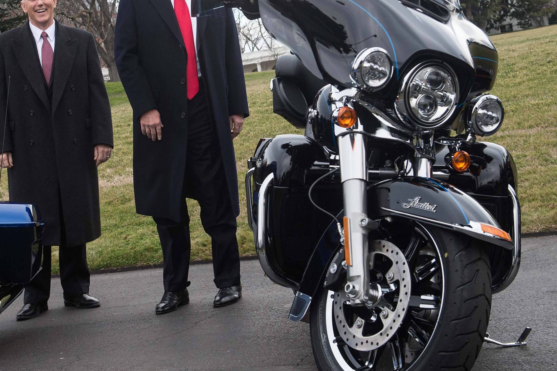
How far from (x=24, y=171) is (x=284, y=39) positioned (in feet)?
8.29

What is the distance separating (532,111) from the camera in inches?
431

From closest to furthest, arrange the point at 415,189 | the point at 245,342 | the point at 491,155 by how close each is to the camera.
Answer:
1. the point at 415,189
2. the point at 491,155
3. the point at 245,342

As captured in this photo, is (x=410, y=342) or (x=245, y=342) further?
(x=245, y=342)

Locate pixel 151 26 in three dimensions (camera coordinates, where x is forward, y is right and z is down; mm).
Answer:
(4617, -772, -966)

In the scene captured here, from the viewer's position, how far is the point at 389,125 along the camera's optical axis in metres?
2.76

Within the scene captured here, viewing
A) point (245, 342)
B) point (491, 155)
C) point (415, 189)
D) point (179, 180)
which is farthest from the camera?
point (179, 180)

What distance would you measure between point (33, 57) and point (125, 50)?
0.82 m

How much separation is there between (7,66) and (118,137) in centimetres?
905

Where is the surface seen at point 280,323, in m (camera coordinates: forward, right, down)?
(4.13, 0.01, 0.74)

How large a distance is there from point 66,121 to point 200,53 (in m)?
1.08

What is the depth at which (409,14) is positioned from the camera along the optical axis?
2830 millimetres

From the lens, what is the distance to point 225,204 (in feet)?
15.6

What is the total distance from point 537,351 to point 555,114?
794 centimetres

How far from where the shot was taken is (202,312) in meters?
4.56

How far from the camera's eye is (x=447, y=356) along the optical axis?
2395mm

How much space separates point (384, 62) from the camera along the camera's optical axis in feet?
8.88

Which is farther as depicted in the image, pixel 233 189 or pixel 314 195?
pixel 233 189

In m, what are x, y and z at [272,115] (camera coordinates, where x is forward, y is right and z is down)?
(13.91, -0.10, -1.27)

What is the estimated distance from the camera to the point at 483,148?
3230 mm

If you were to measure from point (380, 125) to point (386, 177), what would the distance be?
22cm

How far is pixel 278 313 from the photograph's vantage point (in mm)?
4347

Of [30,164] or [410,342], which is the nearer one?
[410,342]
